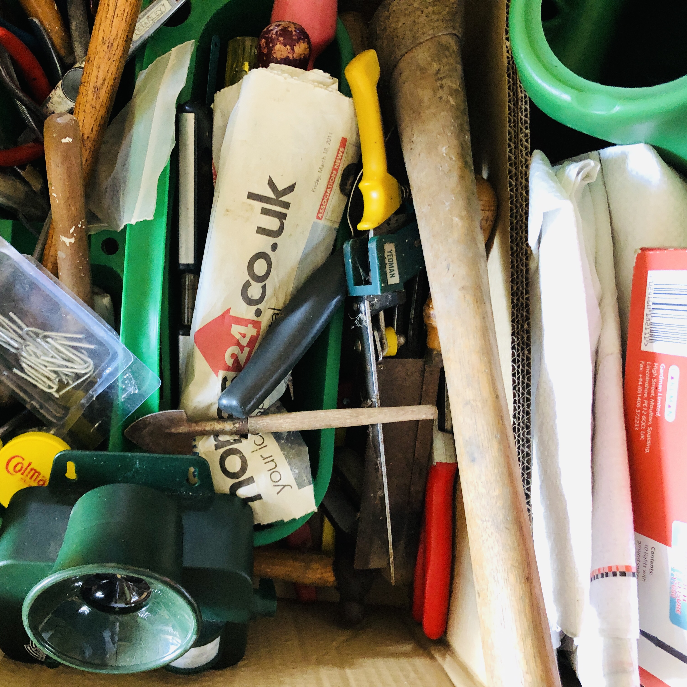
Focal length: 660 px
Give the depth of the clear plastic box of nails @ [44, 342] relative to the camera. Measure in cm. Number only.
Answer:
44.0
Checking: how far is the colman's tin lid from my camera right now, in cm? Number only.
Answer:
42.6
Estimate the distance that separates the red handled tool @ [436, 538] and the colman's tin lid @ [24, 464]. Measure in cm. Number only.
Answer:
28.3
